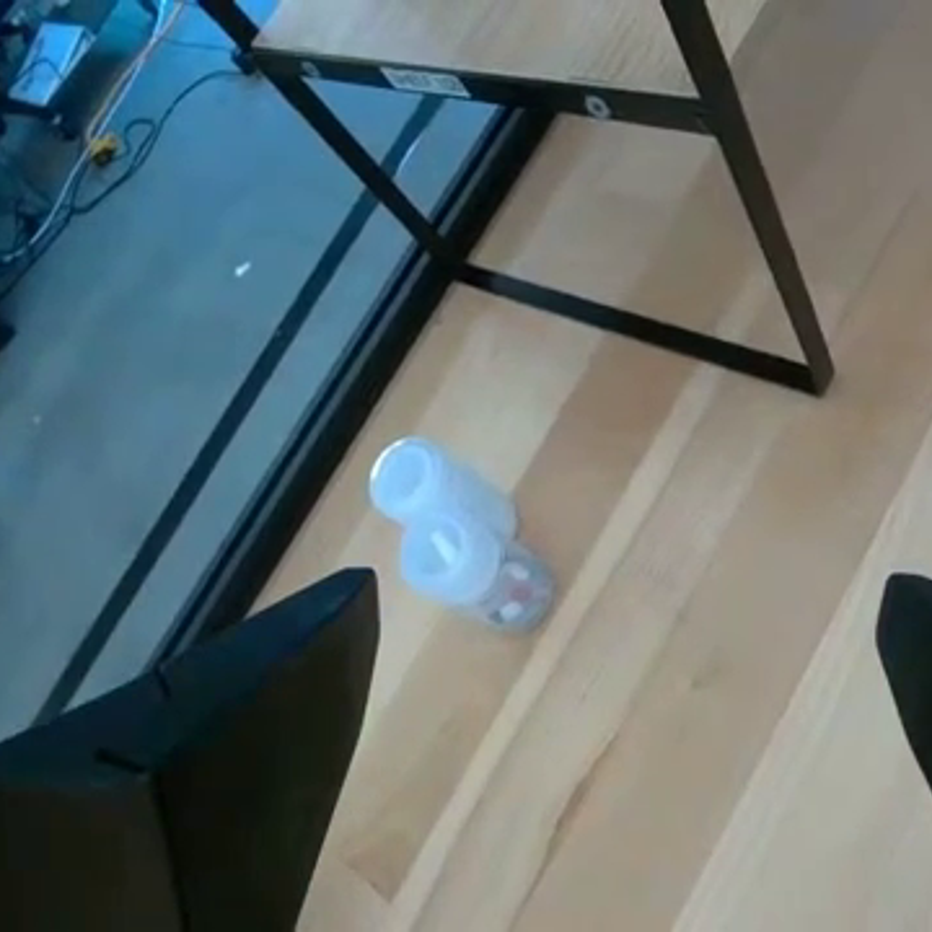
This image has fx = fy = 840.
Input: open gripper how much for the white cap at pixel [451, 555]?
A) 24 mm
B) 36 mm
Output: B)
